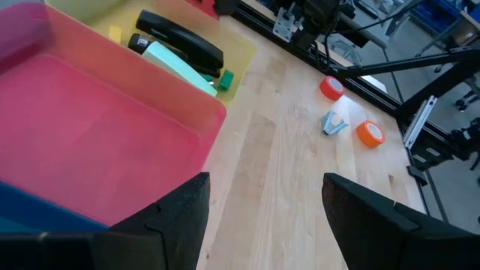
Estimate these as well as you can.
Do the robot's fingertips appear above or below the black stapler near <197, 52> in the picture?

Below

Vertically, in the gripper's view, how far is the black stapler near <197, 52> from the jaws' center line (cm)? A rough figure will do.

Up 5 centimeters

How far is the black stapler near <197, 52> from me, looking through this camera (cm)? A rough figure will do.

40 centimeters

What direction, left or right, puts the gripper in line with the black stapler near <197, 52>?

Left

